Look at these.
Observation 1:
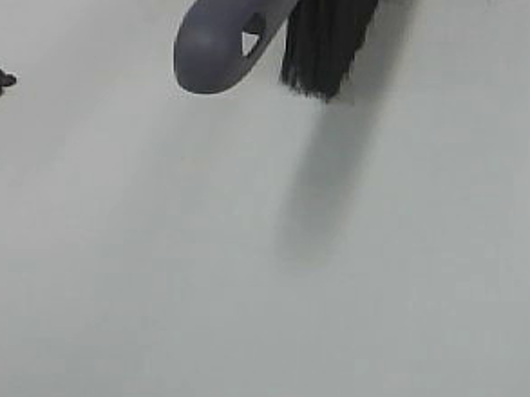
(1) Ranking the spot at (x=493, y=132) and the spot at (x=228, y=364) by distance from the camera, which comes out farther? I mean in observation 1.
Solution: spot at (x=493, y=132)
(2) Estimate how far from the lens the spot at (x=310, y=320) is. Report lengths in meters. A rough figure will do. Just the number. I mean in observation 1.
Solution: 0.42
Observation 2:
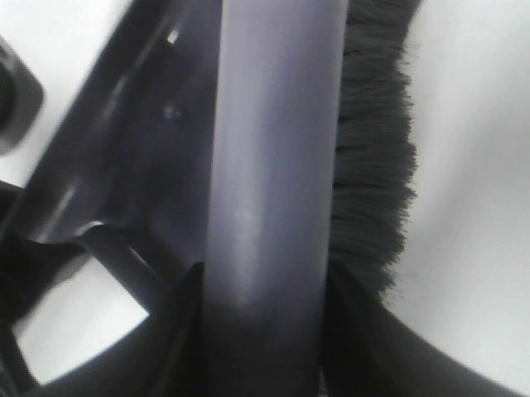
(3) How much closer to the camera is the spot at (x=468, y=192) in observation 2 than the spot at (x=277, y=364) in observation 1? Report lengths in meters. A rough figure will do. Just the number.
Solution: 0.23
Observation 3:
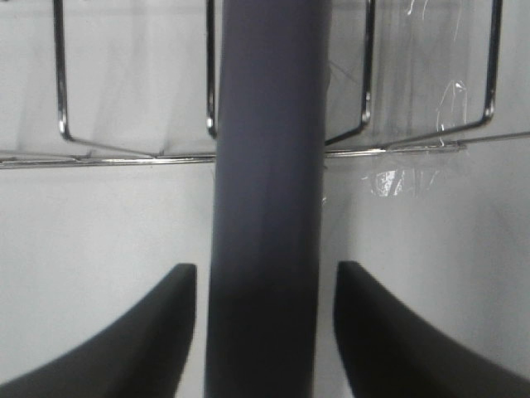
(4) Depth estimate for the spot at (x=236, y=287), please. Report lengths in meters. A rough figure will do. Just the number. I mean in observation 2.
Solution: 0.09
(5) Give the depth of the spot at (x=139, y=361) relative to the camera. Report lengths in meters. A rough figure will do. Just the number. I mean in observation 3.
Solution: 0.07
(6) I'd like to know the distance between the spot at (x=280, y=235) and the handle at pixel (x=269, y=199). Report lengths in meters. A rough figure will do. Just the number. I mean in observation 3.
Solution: 0.01
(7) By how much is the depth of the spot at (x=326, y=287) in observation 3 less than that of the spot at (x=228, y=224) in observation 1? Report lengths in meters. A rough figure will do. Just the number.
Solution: 0.24
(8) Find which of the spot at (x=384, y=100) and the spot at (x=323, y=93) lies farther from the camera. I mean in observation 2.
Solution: spot at (x=384, y=100)
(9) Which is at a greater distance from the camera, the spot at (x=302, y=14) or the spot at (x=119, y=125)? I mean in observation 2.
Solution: spot at (x=119, y=125)
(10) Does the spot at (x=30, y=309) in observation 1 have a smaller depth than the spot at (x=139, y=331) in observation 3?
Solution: no
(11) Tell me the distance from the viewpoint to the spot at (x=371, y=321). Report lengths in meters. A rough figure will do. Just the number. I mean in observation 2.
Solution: 0.09
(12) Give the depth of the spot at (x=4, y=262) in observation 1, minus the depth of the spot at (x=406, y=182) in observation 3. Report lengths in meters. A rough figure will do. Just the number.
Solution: 0.23
